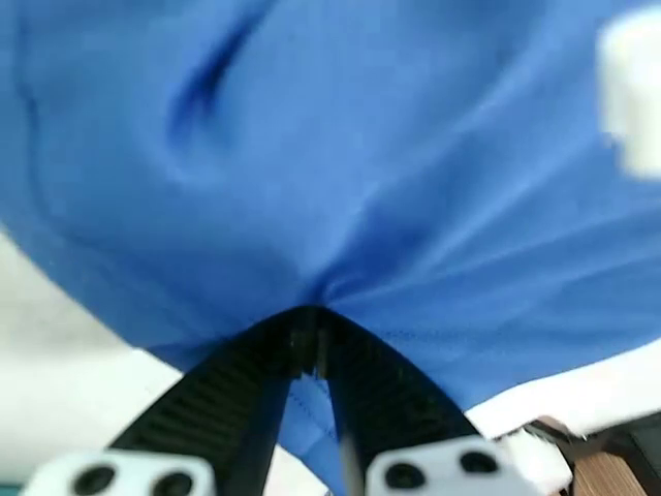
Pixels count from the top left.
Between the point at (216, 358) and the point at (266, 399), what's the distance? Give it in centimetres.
Just about 1.5cm.
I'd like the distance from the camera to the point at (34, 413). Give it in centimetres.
Its depth is about 11.5cm.
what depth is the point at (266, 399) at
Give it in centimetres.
Approximately 9.7cm.
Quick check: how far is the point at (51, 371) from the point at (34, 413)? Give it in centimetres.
They're about 1.9cm apart.
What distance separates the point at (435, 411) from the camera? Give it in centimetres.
I'd estimate 8.8cm.
